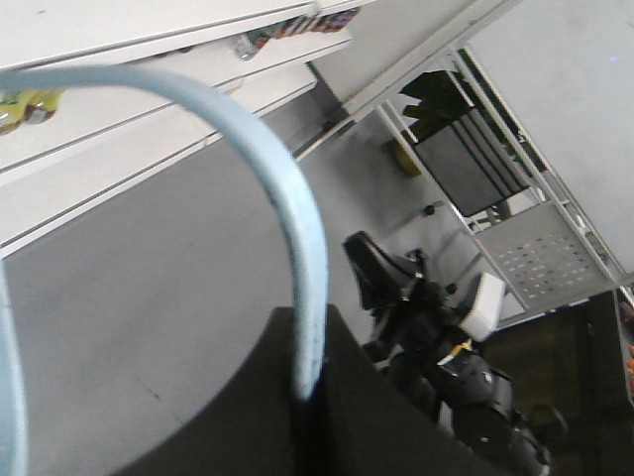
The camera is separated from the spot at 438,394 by 503 millimeters.
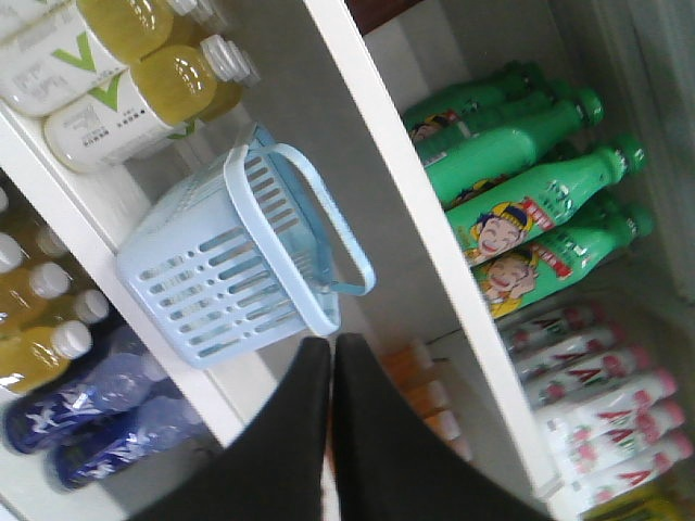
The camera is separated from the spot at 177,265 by 482 millimeters.
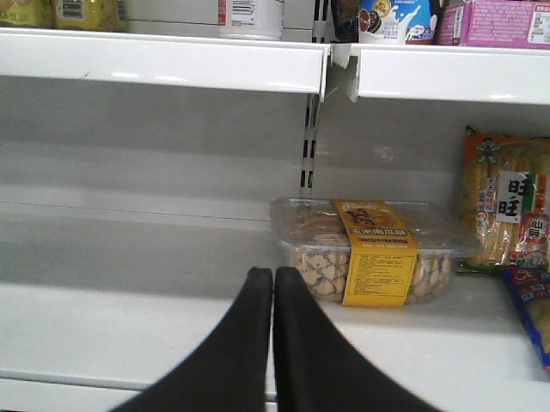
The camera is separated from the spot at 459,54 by 255 millimeters.
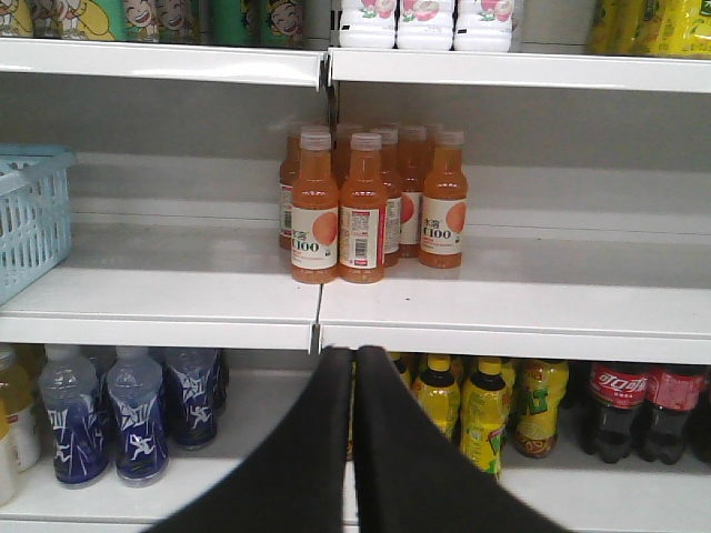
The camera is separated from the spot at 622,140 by 895 millimeters.
